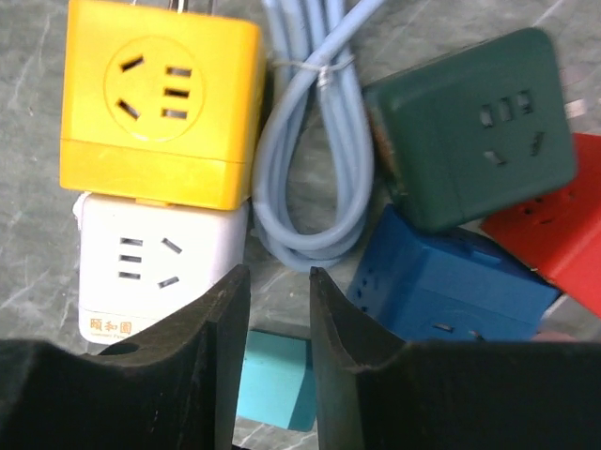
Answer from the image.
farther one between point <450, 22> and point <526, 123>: Point <450, 22>
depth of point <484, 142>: 134 mm
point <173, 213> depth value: 141 mm
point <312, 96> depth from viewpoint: 183 mm
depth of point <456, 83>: 129 mm
